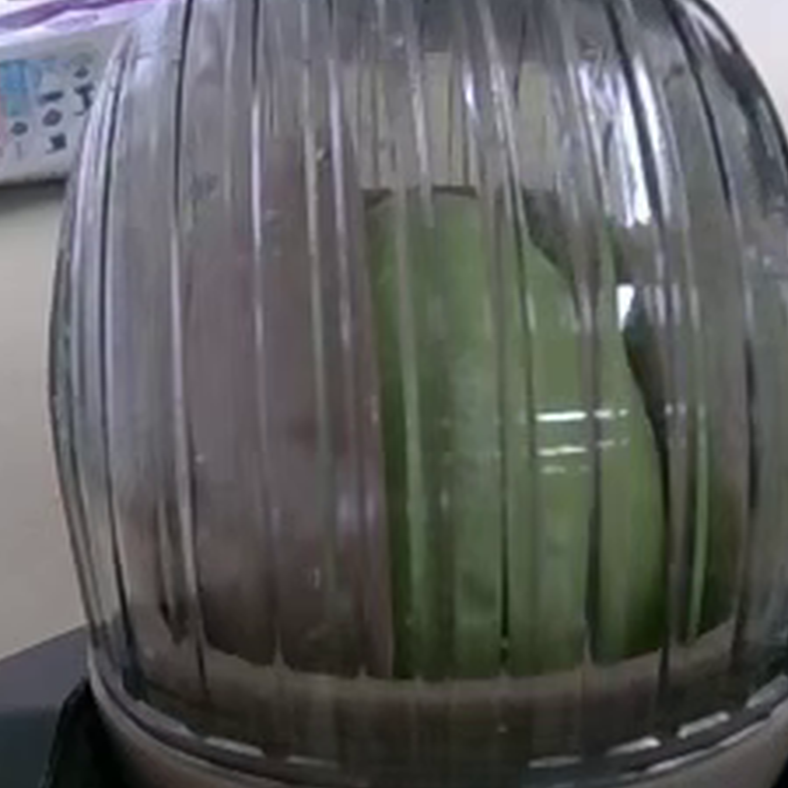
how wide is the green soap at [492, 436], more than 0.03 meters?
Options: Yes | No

No

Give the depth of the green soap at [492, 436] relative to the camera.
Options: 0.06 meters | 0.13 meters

0.06 meters

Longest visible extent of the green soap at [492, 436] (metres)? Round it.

0.02 meters

